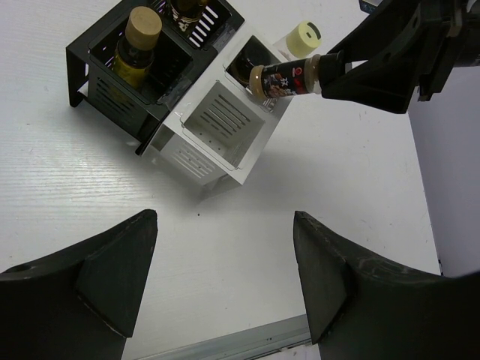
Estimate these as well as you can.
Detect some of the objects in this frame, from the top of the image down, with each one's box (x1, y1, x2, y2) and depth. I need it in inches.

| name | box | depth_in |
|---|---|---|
| black storage basket | [66, 0, 244, 154] | 13.3 |
| white storage basket | [146, 24, 291, 189] | 16.9 |

